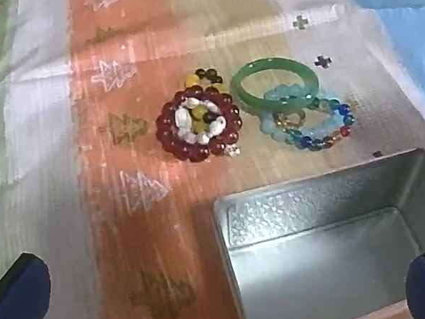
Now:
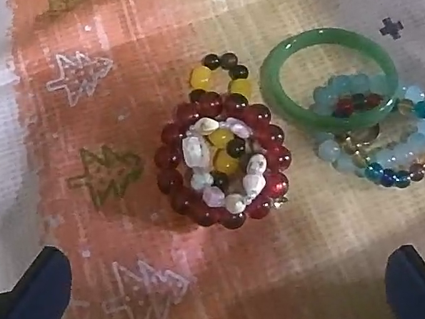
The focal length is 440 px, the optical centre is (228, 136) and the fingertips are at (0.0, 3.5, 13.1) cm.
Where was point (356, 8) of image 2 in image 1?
[300, 49]
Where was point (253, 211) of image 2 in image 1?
[214, 151]
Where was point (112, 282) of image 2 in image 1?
[118, 181]
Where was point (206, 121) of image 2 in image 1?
[191, 100]
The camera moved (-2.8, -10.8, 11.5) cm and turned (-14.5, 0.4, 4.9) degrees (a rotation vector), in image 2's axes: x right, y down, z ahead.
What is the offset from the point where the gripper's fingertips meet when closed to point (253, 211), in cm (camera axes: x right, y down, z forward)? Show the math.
Same point in image 1: (214, 151)
Lens distortion: small
With the camera's turn undone = (214, 151) rotated by (14.5, -0.4, -4.9) degrees = (207, 40)
Disparity in y = 40 - 211 = -171 px
Pixels from centre = 40 - 136 = -96 px
Depth = (focal length * move down - pixels from centre * move ahead) / disparity = (440 * (-10.8) - (-96) * 11.5) / (-171) = (-4752 - (-1104)) / (-171) = -3648 / (-171) = 21.3 cm
Right of the camera = (x - centre x) * depth / focal length = (253 - 228) * 21.3 / 440 = 1.2 cm
Down from the camera = (y - centre y) * depth / focal length = (211 - 136) * 21.3 / 440 = 3.6 cm
From the fingertips = (right, down, depth) - fingertips = (1.2, 3.6, 21.3) - (0.0, 3.5, 13.1) = (1.2, 0.1, 8.2) cm
Would the fingertips close on that exact spot? no
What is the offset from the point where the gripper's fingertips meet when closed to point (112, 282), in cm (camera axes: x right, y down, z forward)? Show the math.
Same point in image 1: (118, 181)
Lens distortion: large, but it has little effect on this depth
With the camera's turn undone = (118, 181) rotated by (14.5, -0.4, -4.9) degrees = (114, 79)
Disparity in y = 79 - 282 = -203 px
Pixels from centre = 79 - 136 = -57 px
Depth = (focal length * move down - pixels from centre * move ahead) / disparity = (440 * (-10.8) - (-57) * 11.5) / (-203) = (-4752 - (-655.5)) / (-203) = -4096.5 / (-203) = 20.2 cm
Right of the camera: about -5.7 cm
Down from the camera: about 7.1 cm
From the fingertips = (right, down, depth) - fingertips = (-5.7, 7.1, 20.2) - (0.0, 3.5, 13.1) = (-5.7, 3.6, 7.1) cm
Would the fingertips close on that exact spot? no
